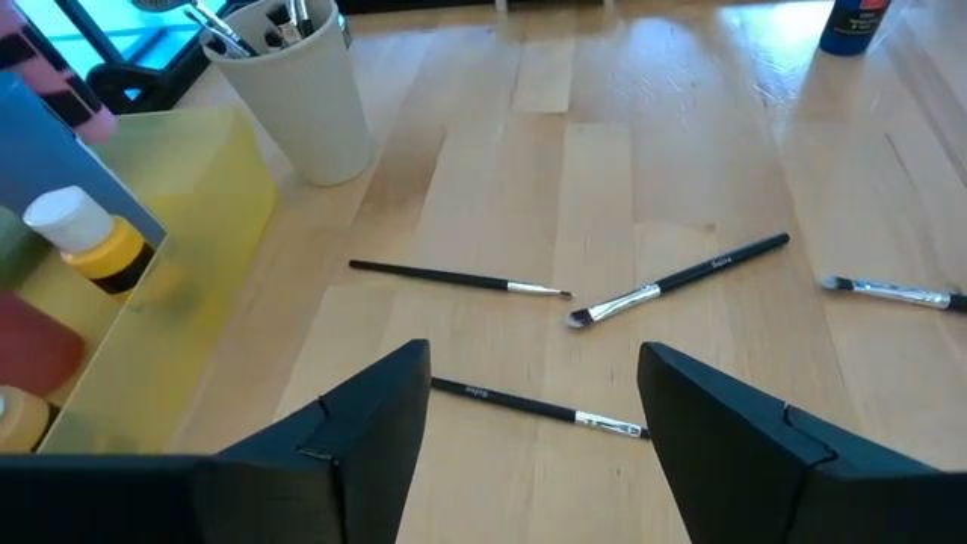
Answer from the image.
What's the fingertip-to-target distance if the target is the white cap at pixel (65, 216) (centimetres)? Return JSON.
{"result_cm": 24.2}
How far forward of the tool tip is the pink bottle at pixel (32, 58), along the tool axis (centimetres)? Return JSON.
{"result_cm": 17.9}
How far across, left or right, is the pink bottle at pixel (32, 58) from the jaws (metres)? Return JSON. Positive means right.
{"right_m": -0.248}
